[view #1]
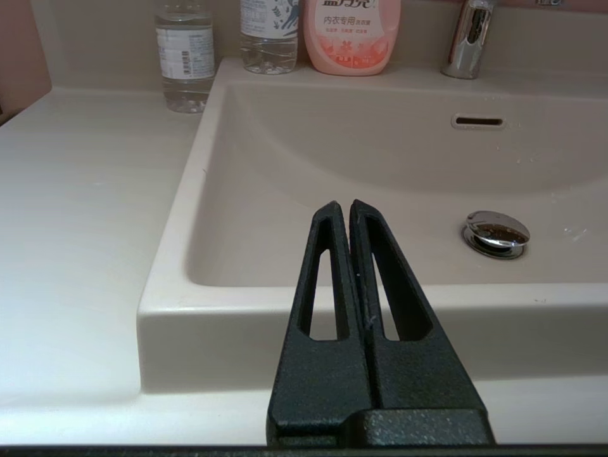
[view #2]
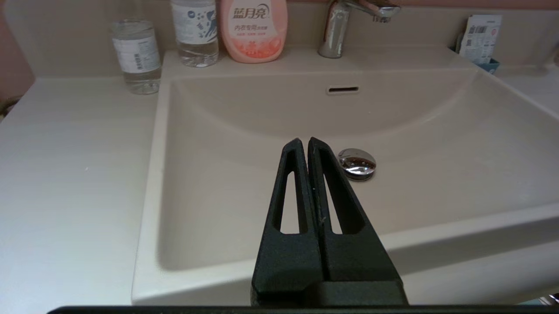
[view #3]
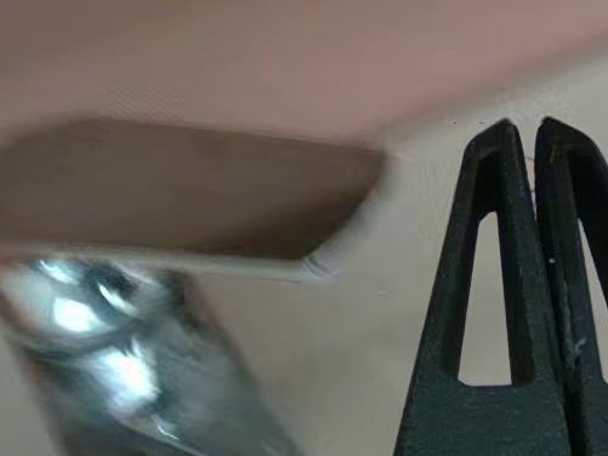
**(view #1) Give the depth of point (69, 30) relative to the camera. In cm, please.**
Roughly 49.0 centimetres.

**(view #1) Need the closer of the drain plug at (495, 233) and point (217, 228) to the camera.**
Point (217, 228).

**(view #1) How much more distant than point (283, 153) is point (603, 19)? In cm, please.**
Roughly 8.1 centimetres.

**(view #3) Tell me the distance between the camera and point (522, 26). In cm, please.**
Roughly 28.9 centimetres.

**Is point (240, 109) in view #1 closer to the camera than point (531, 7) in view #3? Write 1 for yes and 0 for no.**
0

